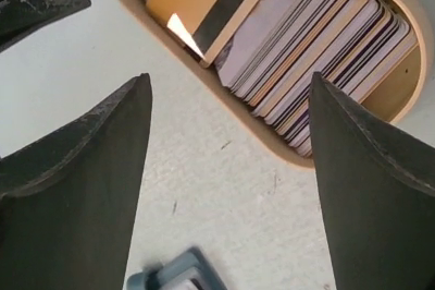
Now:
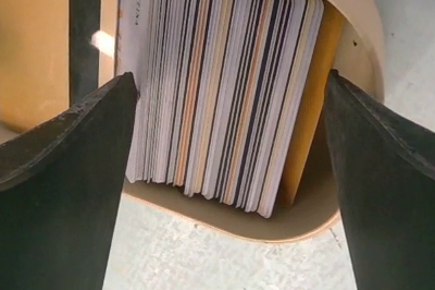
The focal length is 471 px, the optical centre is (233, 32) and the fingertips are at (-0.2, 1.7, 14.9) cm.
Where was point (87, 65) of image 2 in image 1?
out of view
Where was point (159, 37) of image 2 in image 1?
[299, 5]
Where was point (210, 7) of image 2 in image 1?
[344, 4]
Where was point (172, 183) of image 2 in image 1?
[247, 102]
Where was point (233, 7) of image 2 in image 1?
[359, 12]
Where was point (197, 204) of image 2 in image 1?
[258, 123]
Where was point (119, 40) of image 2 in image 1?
out of view
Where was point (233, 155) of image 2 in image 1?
[302, 104]
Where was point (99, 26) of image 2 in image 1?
out of view
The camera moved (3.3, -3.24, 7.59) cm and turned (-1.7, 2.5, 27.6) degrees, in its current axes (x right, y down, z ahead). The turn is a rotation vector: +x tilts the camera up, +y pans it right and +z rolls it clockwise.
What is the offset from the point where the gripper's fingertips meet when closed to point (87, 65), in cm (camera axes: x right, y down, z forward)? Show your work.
In image 1: out of view, so can't triangulate
Depth by eye: about 17.0 cm
Right of the camera = (x - centre x) * depth / focal length = (87 - 233) * 17.0 / 471 = -5.3 cm
Down from the camera = (y - centre y) * depth / focal length = (65 - 32) * 17.0 / 471 = 1.2 cm
From the fingertips = (right, down, depth) - fingertips = (-5.3, 1.2, 17.0) - (-0.2, 1.7, 14.9) = (-5.1, -0.5, 2.1) cm
Would closing now pinch that exact spot? no
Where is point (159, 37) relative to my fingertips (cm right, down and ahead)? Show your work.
In image 1: (299, 5)
Lens distortion: small
Without the rotation = (299, 5) rotated by (1.7, -2.5, -27.6) degrees = (256, -31)
Disparity in x = 256 - 159 = 97 px
Pixels from centre = 256 - 233 = 23 px
Depth = (focal length * move right - pixels from centre * move ahead) / disparity = (471 * 3.3 - 23 * 7.59) / 97 = (1554.3 - 174.57) / 97 = 1379.73 / 97 = 14.2 cm
Right of the camera = (x - centre x) * depth / focal length = (159 - 233) * 14.2 / 471 = -2.2 cm
Down from the camera = (y - centre y) * depth / focal length = (37 - 32) * 14.2 / 471 = 0.2 cm
From the fingertips = (right, down, depth) - fingertips = (-2.2, 0.2, 14.2) - (-0.2, 1.7, 14.9) = (-2.0, -1.5, -0.7) cm
Would closing now pinch that exact spot? maybe
